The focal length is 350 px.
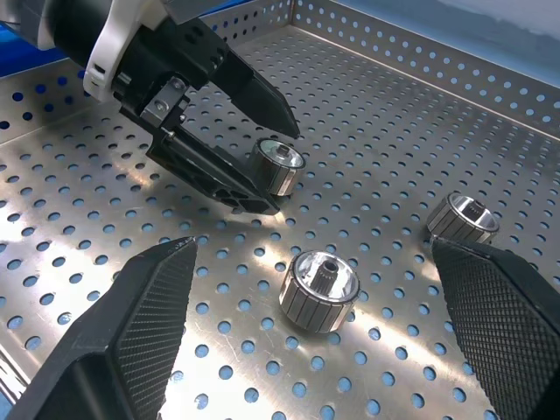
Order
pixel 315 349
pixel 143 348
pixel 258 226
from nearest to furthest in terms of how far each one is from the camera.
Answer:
pixel 143 348
pixel 315 349
pixel 258 226

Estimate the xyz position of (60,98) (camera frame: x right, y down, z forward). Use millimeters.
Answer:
(-161, -85, 257)

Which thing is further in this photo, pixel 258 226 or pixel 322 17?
pixel 322 17

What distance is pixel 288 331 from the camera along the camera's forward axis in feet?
0.581

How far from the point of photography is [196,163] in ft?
0.631

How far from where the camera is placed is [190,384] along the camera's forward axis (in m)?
0.154

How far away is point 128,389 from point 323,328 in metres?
0.120

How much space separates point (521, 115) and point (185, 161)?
0.359m

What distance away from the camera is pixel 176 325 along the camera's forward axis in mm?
84

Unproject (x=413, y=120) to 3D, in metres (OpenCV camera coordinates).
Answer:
(0.136, -0.090, 0.338)

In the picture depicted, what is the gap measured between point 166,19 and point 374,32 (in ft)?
1.000

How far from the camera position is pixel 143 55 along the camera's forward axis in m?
0.175

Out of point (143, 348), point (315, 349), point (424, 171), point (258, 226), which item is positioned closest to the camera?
point (143, 348)

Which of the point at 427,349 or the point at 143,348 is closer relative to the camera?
the point at 143,348

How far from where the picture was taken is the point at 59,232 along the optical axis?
0.198m

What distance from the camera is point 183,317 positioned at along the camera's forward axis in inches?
3.53

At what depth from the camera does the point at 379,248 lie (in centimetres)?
22.3

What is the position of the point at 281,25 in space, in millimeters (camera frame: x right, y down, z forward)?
(8, -239, 441)

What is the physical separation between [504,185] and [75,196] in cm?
32.8

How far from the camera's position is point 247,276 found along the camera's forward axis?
19.5cm

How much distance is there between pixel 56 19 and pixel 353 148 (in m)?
0.219

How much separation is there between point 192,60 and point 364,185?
0.151 metres

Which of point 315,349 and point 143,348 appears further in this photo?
point 315,349
